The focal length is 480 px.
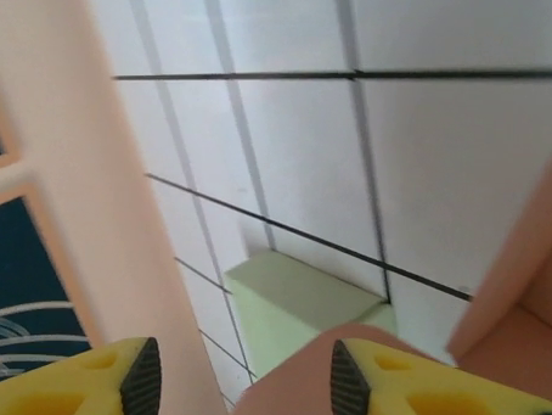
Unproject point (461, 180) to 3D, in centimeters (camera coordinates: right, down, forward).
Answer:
(7.3, -1.1, 19.5)

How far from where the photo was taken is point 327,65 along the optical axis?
22.2 centimetres

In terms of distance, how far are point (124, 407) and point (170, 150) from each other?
1.145 ft

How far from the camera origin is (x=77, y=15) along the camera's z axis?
43.0 cm

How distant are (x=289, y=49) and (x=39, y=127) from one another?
30.8cm

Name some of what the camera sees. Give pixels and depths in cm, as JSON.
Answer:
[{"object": "green box", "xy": [308, 299], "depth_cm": 27.7}]

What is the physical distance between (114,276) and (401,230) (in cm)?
37.9

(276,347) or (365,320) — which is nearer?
(365,320)

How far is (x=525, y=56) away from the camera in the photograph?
156mm

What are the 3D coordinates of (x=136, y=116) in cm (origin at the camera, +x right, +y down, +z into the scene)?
(-12.9, -8.4, 43.4)

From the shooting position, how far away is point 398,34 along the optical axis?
0.187 m

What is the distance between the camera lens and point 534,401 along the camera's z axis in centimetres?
7.1

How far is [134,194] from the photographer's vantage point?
51.0cm

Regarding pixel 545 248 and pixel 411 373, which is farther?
pixel 545 248

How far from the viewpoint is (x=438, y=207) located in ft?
0.689

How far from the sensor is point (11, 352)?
1.555ft

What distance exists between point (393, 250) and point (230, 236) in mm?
171
